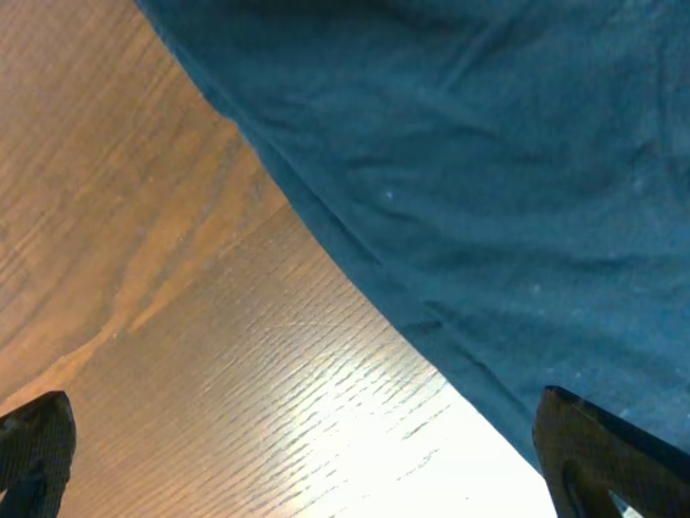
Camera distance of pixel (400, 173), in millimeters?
239mm
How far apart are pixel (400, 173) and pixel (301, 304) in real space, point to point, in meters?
0.089m
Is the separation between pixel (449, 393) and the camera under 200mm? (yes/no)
No
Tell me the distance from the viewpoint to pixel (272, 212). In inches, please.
10.0in
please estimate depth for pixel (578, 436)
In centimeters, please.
8.4cm
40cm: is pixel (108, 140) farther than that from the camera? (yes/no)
No
